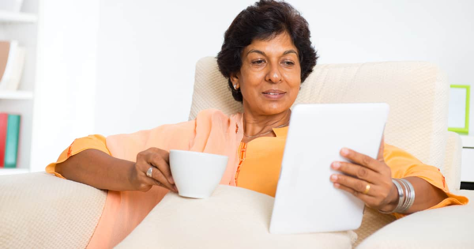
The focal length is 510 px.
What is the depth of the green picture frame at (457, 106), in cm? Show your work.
Edges: (460, 84), (458, 133)
True size ~ 27.3 cm
Size in pixels = sqrt((460 - 458)**2 + (133 - 84)**2) = 49 px
Distance = focal length * true size / size in pixels = 510 * 27.3 / 49 = 284.1 cm
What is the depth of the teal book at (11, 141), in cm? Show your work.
Edges: (14, 114), (10, 168)
True size ~ 29.2 cm
Size in pixels = sqrt((14 - 10)**2 + (168 - 114)**2) = 54 px
Distance = focal length * true size / size in pixels = 510 * 29.2 / 54 = 275.8 cm
